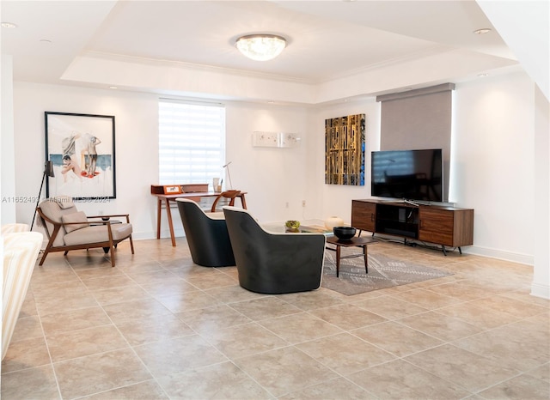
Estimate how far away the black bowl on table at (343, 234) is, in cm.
493.4
